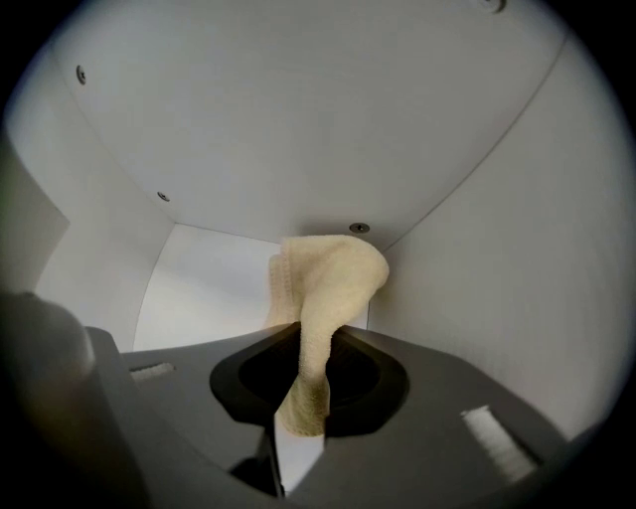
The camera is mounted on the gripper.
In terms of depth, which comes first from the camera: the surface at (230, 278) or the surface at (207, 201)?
surface at (207, 201)
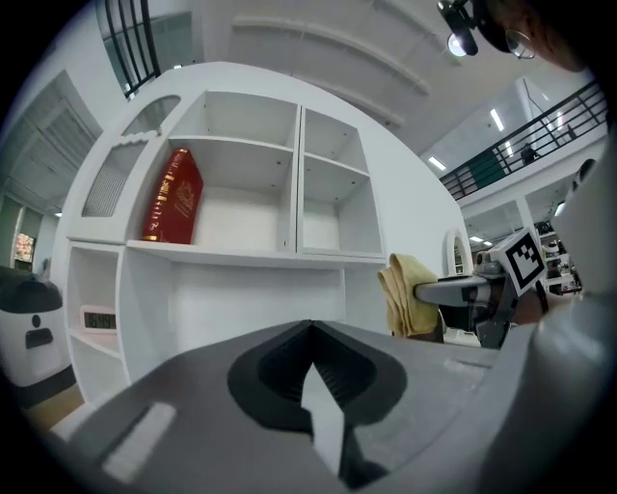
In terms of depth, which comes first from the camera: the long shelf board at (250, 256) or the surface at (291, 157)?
long shelf board at (250, 256)
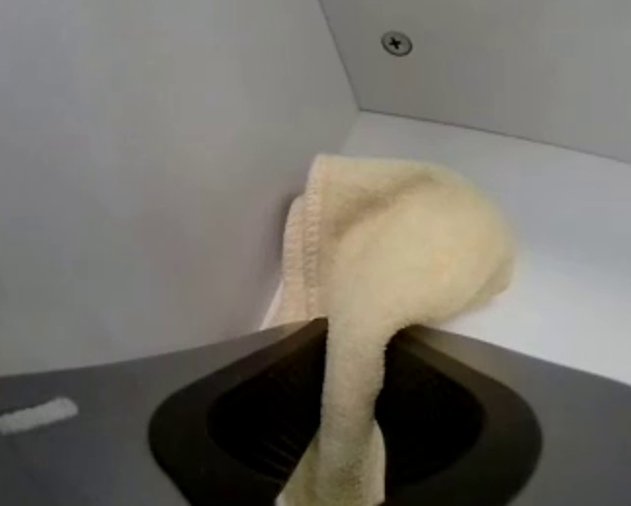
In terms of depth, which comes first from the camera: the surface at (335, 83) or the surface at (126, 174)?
surface at (126, 174)
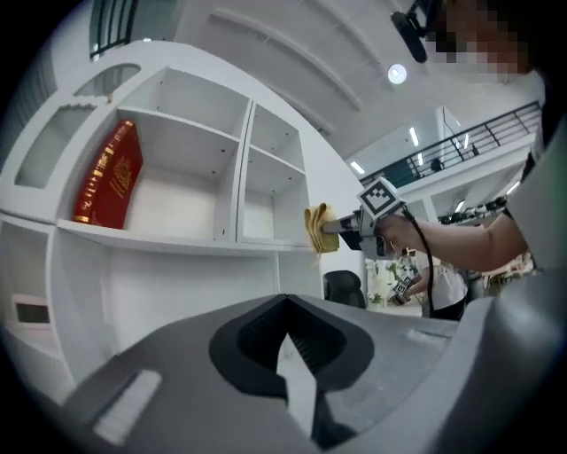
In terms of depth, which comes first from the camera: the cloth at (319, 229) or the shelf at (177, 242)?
shelf
